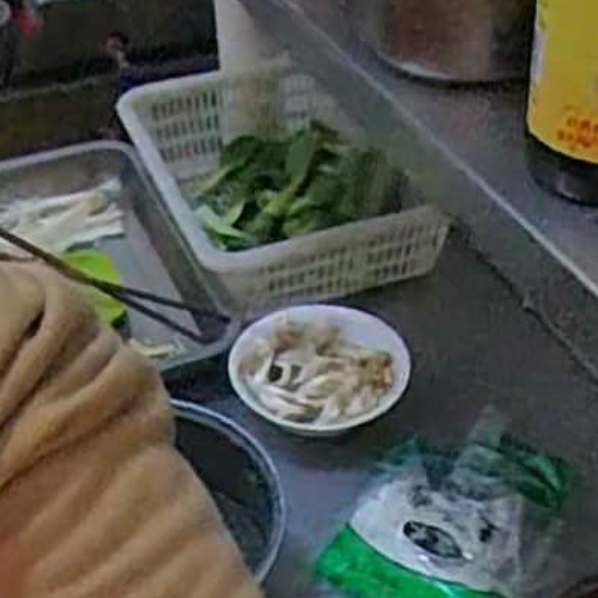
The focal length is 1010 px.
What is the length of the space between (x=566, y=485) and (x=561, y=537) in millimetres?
37

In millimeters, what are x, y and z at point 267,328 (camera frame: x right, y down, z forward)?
(-26, 25, 835)

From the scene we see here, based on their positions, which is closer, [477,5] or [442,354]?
[477,5]

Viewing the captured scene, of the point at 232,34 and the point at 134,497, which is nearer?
the point at 134,497

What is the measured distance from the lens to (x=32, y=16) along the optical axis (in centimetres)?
125.1

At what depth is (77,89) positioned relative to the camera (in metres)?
1.257

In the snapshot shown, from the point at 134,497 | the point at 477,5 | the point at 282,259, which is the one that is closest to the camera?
the point at 134,497

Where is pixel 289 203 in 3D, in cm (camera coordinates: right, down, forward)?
(-1.0, -9.2, 98.1)

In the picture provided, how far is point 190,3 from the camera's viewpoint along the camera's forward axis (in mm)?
1117

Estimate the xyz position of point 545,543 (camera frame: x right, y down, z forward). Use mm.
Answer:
(175, 175, 720)

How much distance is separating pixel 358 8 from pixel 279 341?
14.69 inches

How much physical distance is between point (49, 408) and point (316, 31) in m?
0.273

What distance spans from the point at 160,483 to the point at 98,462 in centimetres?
2.1

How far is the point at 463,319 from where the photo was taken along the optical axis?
90.3 cm

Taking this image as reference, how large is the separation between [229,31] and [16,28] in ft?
1.058

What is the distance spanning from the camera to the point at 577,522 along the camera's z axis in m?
0.726

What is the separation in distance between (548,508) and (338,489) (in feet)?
0.507

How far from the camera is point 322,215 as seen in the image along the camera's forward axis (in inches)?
37.92

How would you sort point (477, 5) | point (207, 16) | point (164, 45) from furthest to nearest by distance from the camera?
1. point (164, 45)
2. point (207, 16)
3. point (477, 5)

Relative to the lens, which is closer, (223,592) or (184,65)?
(223,592)

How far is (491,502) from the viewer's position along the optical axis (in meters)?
0.729

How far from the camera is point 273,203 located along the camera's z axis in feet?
3.262

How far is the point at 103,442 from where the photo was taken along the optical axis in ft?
1.036
